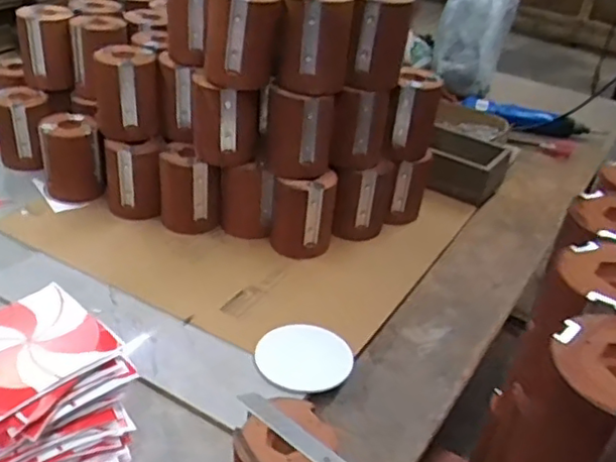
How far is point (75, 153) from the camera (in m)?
0.842
